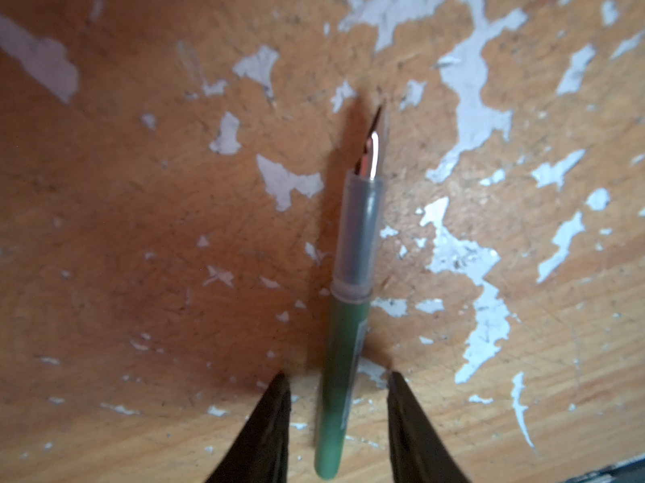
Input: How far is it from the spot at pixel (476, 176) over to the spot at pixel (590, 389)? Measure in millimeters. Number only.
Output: 111
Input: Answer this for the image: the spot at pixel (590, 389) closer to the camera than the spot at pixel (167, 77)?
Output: Nope
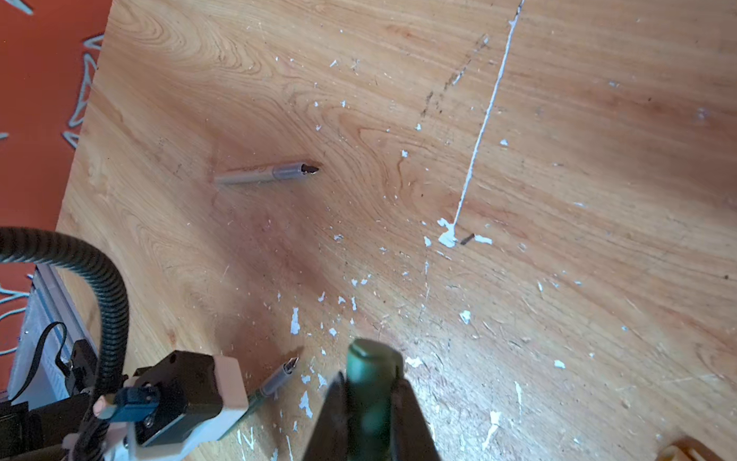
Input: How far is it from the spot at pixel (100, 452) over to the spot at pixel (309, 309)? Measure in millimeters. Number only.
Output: 137
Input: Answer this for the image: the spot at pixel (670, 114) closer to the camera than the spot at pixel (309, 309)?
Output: Yep
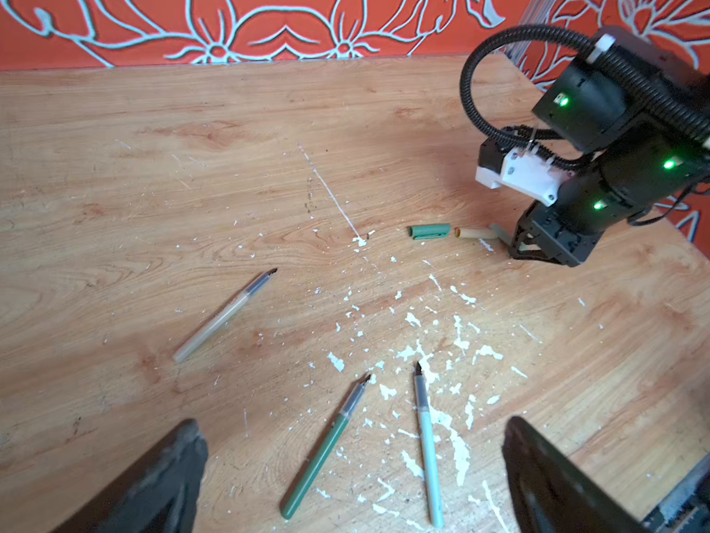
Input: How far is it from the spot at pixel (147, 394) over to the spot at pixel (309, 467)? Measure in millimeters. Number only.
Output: 148
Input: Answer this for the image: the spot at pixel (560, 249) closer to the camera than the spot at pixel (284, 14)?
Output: Yep
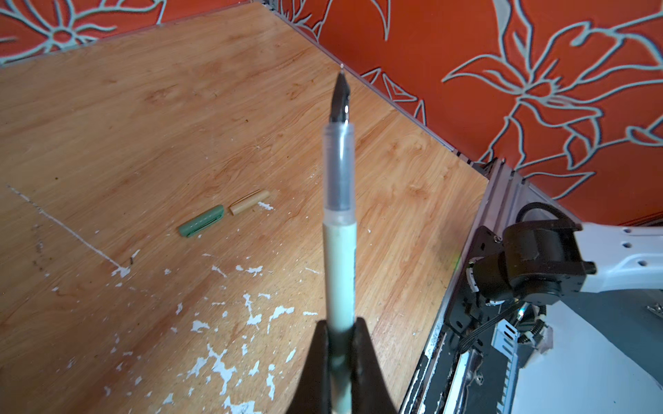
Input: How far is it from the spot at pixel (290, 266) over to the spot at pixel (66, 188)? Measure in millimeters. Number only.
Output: 296
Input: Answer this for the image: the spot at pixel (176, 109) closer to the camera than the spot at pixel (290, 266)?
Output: Nope
